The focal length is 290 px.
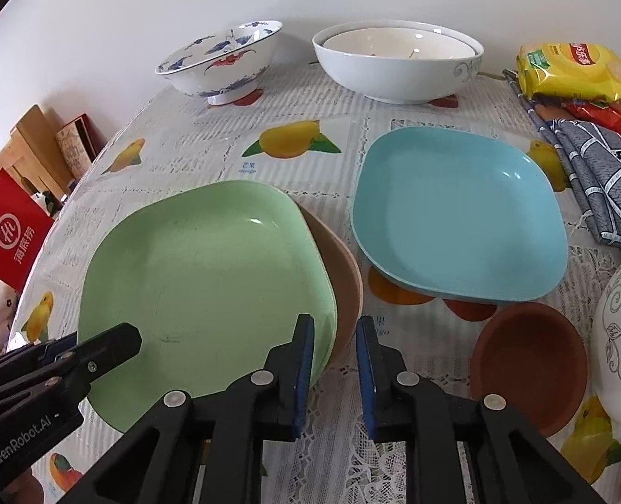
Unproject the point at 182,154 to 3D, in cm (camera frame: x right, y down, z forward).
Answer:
(-14.4, -10.8, 28.3)

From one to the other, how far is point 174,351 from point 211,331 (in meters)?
0.026

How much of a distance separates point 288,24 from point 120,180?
33.3 centimetres

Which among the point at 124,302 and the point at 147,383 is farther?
the point at 124,302

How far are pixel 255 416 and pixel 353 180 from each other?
187mm

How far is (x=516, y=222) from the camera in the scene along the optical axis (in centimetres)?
16.4

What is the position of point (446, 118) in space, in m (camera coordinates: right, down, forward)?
(0.131, -0.133, 0.236)

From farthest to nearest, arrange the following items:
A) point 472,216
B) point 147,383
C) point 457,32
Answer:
point 457,32
point 472,216
point 147,383

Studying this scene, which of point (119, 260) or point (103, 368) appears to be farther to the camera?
point (119, 260)

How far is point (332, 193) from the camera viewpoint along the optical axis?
0.211 metres

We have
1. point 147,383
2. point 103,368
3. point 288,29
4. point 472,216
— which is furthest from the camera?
point 288,29

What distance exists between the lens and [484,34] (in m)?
0.273

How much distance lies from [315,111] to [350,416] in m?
0.280

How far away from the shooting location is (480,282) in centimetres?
15.0

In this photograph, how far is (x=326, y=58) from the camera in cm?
23.7

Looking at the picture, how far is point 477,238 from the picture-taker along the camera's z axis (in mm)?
167

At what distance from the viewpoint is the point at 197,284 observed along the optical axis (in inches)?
6.29

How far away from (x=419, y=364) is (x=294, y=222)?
0.339 feet

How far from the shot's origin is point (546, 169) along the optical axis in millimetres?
187

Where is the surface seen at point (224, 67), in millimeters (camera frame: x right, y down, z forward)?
(-101, -206, 263)

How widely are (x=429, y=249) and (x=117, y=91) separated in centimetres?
71.1

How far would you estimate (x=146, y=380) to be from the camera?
131 millimetres

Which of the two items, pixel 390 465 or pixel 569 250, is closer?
pixel 390 465
